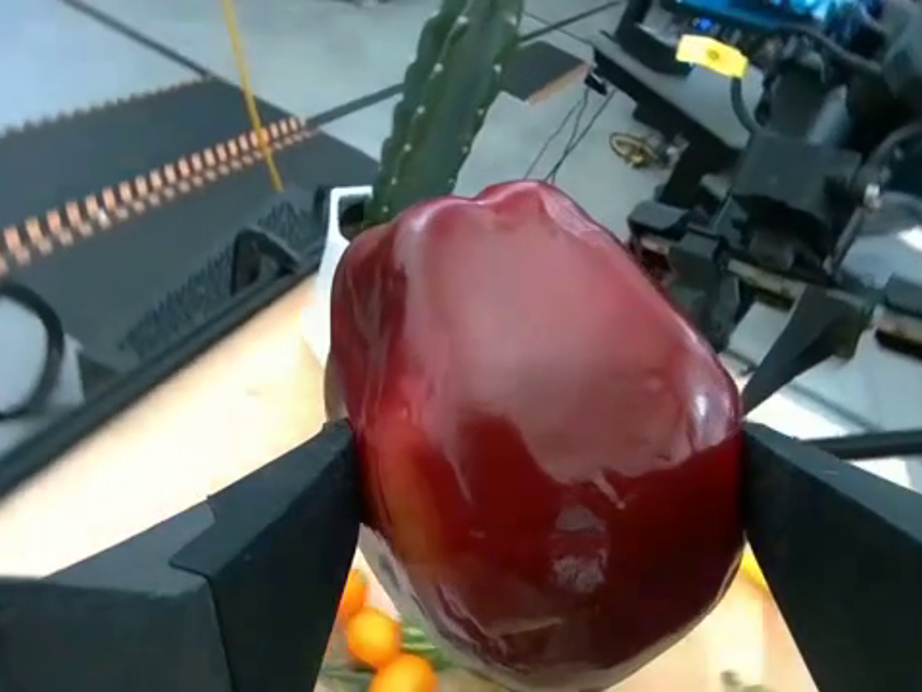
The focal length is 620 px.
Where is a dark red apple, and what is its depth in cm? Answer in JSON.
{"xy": [533, 433], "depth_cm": 8.3}
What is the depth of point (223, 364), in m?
0.538
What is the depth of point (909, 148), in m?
0.321
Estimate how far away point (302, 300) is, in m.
0.628
